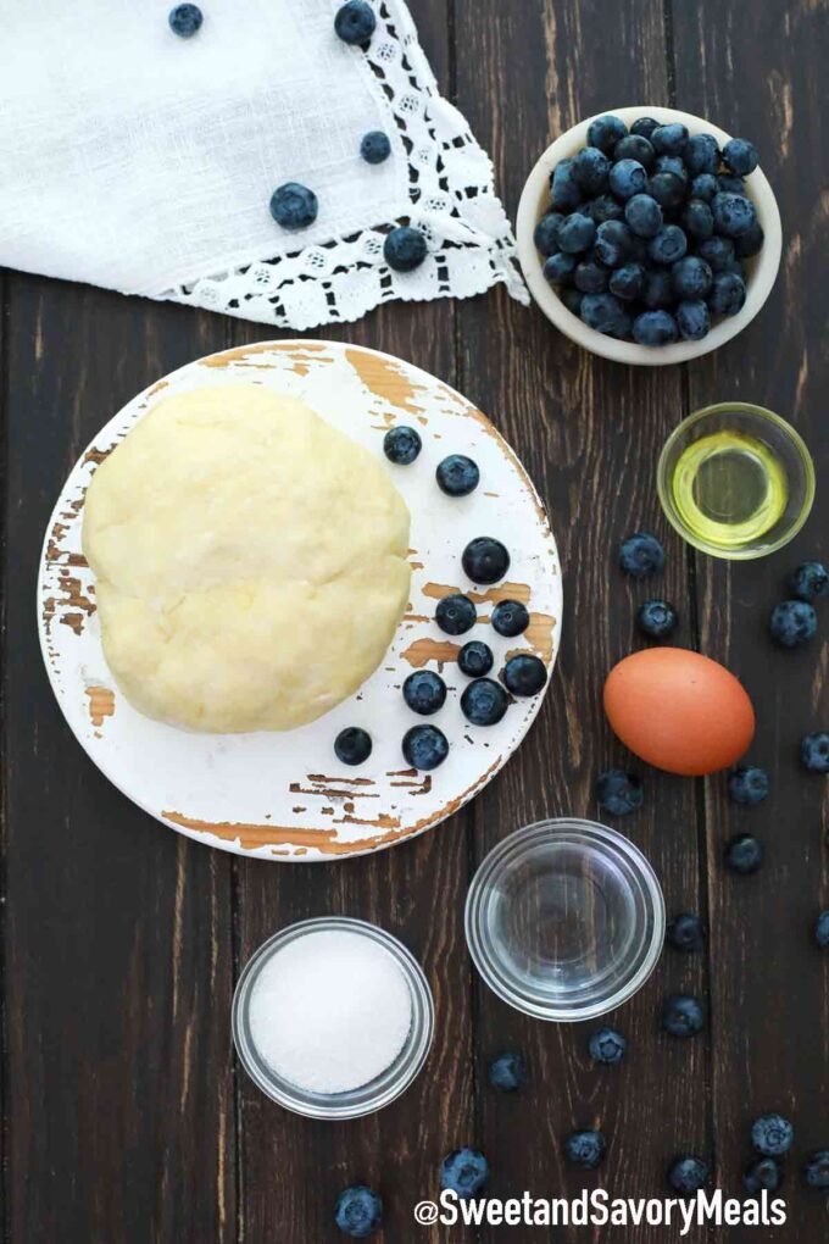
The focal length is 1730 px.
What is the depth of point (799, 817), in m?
0.705
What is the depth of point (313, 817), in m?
0.673
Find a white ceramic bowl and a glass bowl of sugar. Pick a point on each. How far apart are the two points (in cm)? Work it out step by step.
White ceramic bowl: at (630, 349), depth ≈ 67.6 cm
Glass bowl of sugar: at (332, 1017), depth ≈ 66.4 cm
Difference across the image ≈ 28.3 cm
Depth difference = 67.6 − 66.4 = 1.2 cm
Total distance = √(difference across the image² + depth difference²) = √(28.3² + 1.2²) = 28.3 cm
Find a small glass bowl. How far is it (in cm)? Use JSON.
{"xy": [377, 1084], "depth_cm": 67.8}
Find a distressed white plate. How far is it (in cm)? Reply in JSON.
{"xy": [302, 759], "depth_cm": 67.2}
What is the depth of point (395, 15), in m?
0.697
